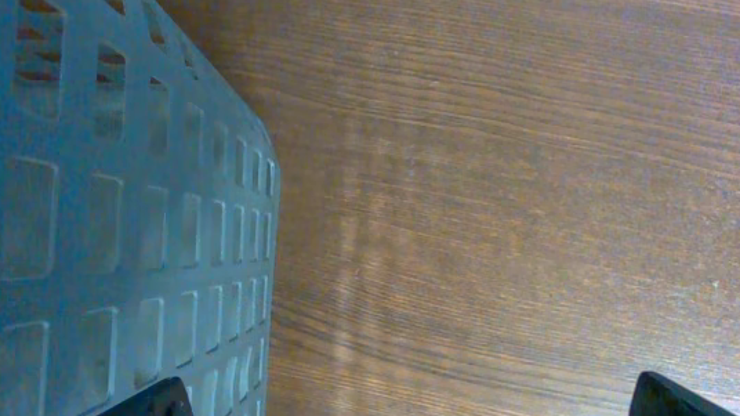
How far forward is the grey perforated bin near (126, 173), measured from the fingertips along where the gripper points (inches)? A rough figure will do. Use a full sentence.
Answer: In the gripper's forward direction, the gap from the tips to the grey perforated bin near (126, 173) measures 2 in.
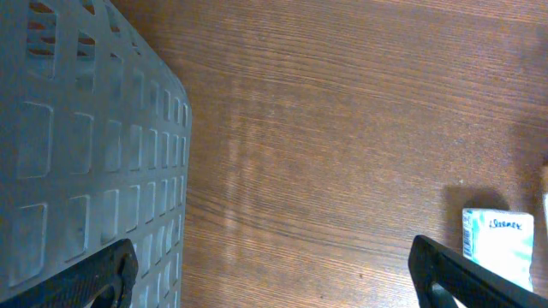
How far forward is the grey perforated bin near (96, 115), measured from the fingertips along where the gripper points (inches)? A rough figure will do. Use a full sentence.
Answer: In the gripper's forward direction, the gap from the tips to the grey perforated bin near (96, 115) measures 2 in.
